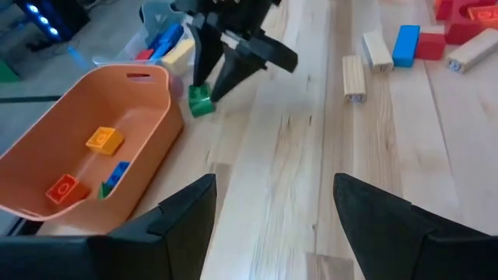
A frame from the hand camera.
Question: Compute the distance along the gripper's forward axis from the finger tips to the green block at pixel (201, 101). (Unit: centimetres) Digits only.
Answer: 25.5

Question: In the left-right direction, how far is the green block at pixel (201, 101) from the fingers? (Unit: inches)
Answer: left by 3.2

